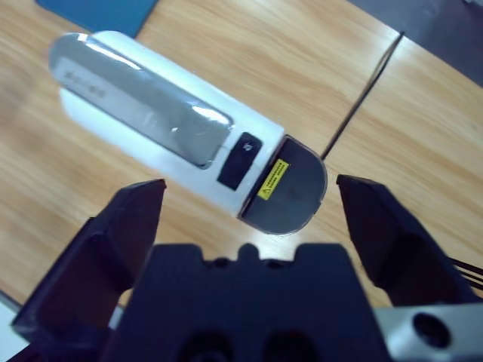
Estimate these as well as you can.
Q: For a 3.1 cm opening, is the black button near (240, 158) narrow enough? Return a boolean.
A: True
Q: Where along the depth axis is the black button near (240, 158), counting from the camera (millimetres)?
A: 187
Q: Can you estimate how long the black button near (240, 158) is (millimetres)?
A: 47
